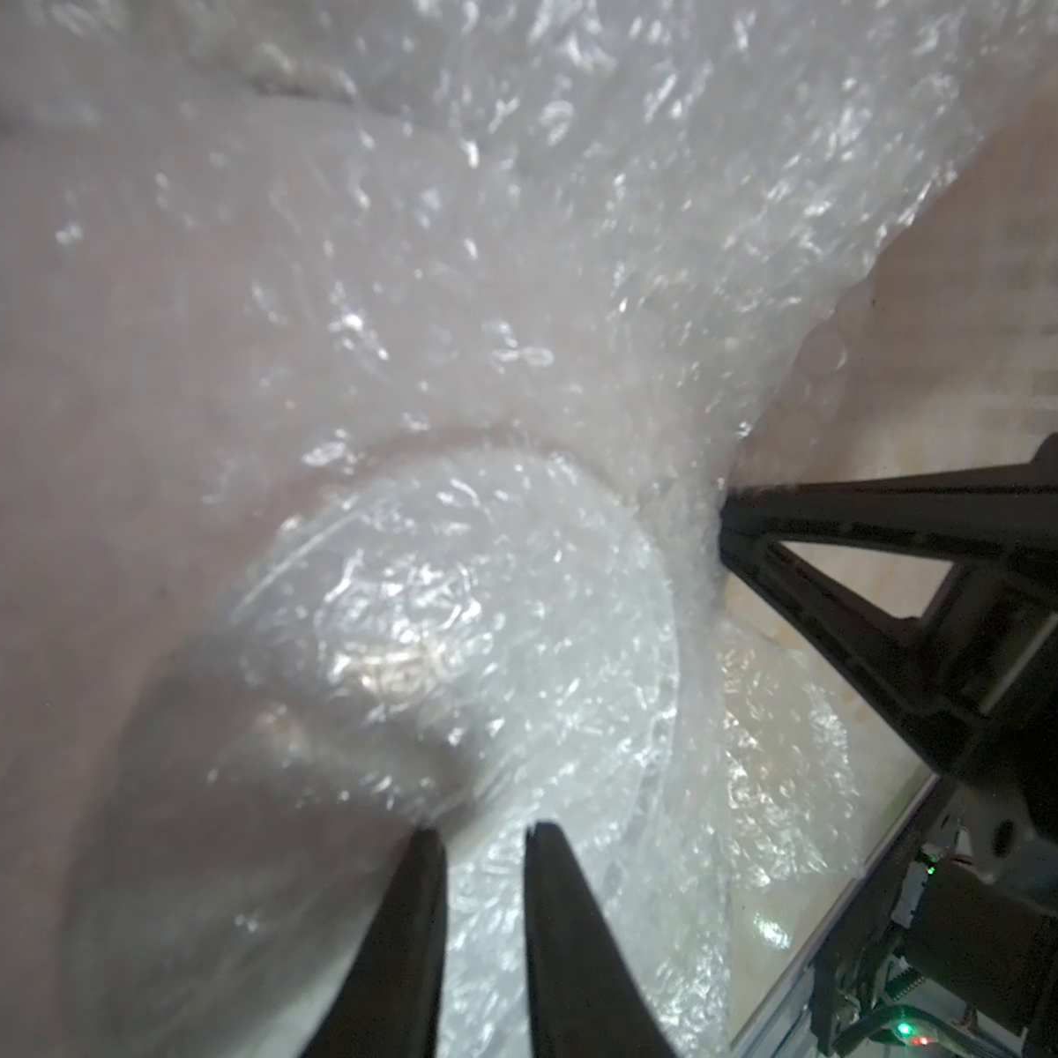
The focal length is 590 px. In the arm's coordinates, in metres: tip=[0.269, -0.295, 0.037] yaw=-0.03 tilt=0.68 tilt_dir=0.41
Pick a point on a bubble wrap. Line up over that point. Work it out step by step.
Bubble wrap: at (448, 276)
Where the gripper would land: (442, 822)
Gap right in the image ≈ 0.001 m
Gap up in the image ≈ 0.084 m
Image right, in the arm's axes = (cos(yaw), sin(yaw)) = (cos(-0.03), sin(-0.03)) = (1.000, -0.030)
Image up, in the arm's axes = (-sin(yaw), cos(yaw)) = (0.030, 1.000)
Move = gap right × image right + gap up × image up = 0.001 × (1.000, -0.030) + 0.084 × (0.030, 1.000) = (0.004, 0.084) m
New position = tip + move = (0.269, -0.295) + (0.004, 0.084) = (0.273, -0.211) m
Distance to move = √(0.004² + 0.084²) = 0.084 m
Already lined up (within 0.02 m)? 0.084 ≥ 0.02, so no
